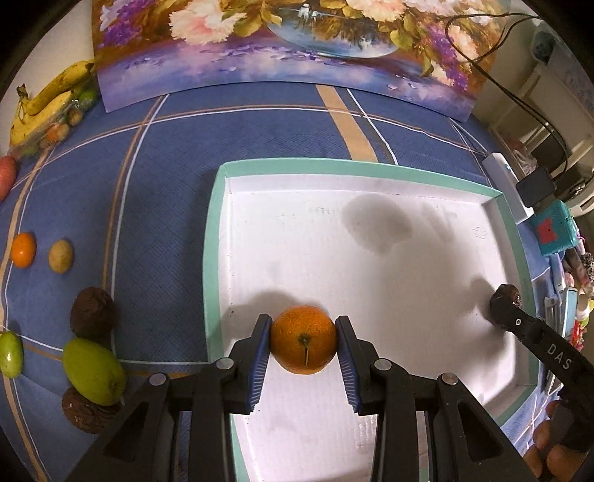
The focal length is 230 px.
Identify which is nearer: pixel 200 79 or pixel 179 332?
pixel 179 332

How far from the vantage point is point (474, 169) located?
23.4 centimetres

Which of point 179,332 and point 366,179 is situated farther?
point 366,179

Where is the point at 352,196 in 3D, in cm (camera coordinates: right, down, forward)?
(4.0, -4.9, 16.6)

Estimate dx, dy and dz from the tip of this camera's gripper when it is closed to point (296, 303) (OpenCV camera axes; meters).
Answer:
(-0.002, -0.009, 0.004)

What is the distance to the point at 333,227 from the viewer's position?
0.155 meters

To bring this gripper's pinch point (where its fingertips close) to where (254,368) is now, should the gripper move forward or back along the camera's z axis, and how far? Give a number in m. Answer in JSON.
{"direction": "back", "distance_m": 0.056}

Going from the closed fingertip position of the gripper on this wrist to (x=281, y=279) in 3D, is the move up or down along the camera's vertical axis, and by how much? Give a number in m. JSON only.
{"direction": "up", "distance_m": 0.024}

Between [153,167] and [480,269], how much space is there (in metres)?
0.311

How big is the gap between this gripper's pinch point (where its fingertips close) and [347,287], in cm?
3.7

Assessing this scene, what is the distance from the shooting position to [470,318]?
0.152 meters

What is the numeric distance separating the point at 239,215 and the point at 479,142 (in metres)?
0.430

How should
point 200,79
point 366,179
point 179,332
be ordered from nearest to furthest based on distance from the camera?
point 179,332 < point 366,179 < point 200,79

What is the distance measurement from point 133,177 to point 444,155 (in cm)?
33.6

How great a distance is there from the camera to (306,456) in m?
0.104

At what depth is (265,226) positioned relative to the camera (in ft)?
0.483

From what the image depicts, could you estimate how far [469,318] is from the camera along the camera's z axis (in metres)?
0.152

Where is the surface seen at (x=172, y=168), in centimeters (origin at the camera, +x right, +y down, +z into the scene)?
(-10.4, -7.4, 15.2)

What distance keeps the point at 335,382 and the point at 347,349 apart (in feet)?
0.171

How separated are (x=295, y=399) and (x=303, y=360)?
4.0 cm

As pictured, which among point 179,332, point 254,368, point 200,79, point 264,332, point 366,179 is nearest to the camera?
point 254,368

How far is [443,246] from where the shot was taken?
16.8cm

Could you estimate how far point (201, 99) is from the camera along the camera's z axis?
0.189m

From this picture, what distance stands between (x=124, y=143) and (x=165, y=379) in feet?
0.740

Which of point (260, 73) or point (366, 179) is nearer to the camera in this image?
point (366, 179)

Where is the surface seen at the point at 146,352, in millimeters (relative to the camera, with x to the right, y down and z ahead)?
(-98, 58, 112)

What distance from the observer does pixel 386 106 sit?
9.29 inches
